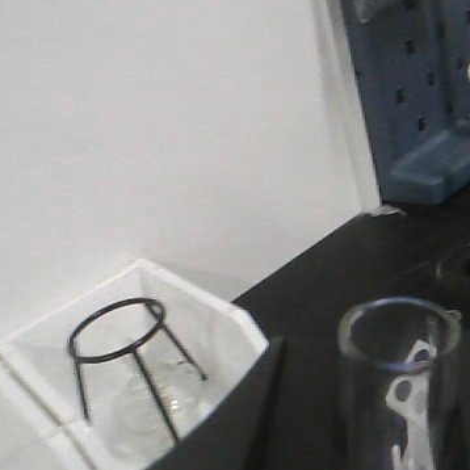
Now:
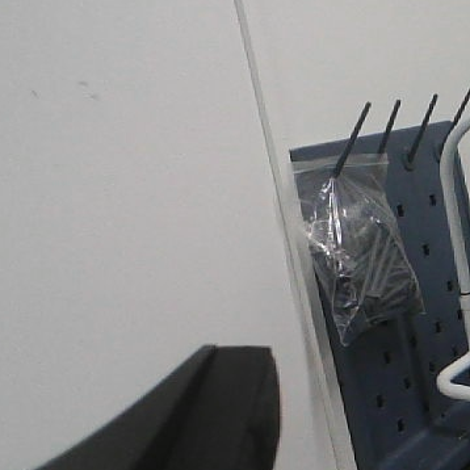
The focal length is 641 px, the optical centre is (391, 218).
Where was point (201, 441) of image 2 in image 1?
on the gripper
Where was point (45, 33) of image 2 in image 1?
out of view
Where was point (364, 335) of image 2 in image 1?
[386, 13]
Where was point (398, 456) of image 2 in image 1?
[417, 155]
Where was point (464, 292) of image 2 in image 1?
out of view
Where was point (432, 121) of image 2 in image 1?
out of view
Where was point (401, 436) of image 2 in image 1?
[420, 135]
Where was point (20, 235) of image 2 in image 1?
out of view
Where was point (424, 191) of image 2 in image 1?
out of view
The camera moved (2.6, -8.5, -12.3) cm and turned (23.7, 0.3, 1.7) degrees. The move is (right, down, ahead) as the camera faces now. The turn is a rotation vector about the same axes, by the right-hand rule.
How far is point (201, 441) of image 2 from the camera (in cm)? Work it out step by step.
Same point in image 1: it moves with the camera, so can't triangulate
Depth ~ 9.1 cm
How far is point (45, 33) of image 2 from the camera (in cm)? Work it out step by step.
Same point in image 1: out of view, so can't triangulate
Depth ~ 70.5 cm
